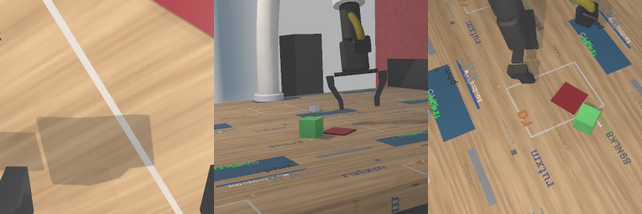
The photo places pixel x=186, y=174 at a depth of 16 cm.
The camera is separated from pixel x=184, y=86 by 15 cm.
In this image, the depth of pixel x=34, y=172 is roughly 16 cm.
